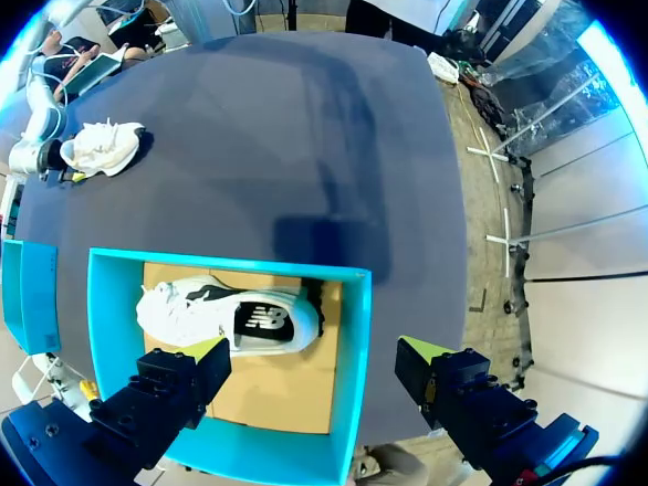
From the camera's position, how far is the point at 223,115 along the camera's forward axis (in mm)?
392

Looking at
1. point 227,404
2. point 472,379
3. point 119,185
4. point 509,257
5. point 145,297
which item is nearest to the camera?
point 472,379

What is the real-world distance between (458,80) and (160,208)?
2.307 meters

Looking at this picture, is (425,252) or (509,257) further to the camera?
(509,257)

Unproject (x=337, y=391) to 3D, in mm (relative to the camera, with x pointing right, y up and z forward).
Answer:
(24, -229, 309)

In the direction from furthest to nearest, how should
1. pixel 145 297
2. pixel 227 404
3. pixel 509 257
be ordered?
pixel 509 257 → pixel 227 404 → pixel 145 297

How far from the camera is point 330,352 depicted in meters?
0.337

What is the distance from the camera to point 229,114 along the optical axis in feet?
1.288

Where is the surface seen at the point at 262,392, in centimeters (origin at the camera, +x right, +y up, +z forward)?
(-9.9, -24.6, 31.8)

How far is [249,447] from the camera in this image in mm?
245

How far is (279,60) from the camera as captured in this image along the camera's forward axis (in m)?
0.424

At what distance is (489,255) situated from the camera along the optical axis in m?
1.215

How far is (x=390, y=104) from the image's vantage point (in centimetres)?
42.0

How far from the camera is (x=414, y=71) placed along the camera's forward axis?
0.448m

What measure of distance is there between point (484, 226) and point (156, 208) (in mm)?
1605

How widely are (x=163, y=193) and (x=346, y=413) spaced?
18.47 inches

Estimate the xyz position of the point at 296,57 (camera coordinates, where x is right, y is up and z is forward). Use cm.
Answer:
(-5.9, 44.5, 42.8)

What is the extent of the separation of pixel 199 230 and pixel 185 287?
10.9 centimetres

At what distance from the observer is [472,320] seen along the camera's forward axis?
3.787 ft

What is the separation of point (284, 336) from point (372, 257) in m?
0.181

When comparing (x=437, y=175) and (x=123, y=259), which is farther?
(x=437, y=175)

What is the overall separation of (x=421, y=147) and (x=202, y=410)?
1.612ft
